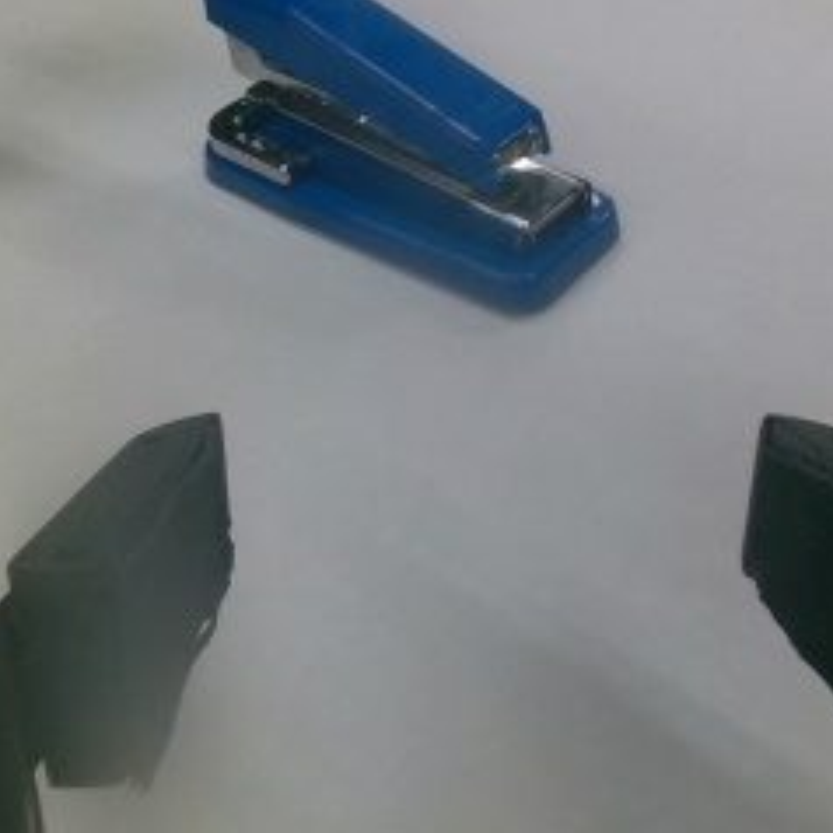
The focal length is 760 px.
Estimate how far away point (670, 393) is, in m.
0.17
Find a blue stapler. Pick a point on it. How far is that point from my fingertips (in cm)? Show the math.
Where the fingertips would meet: pixel (479, 456), depth: about 11.2 cm
Blue stapler: pixel (376, 141), depth: about 21.2 cm
Ahead = object depth - fingertip depth = 21.2 - 11.2 = 10.0 cm
Right of the fingertips: about -2.1 cm
Down from the fingertips: about -8.2 cm
Total distance = sqrt(ahead^2 + right^2 + down^2) = sqrt(10.0^2 + (-2.1)^2 + (-8.2)^2) = 13.1 cm
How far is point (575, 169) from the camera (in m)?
0.24
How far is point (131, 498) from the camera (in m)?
0.07
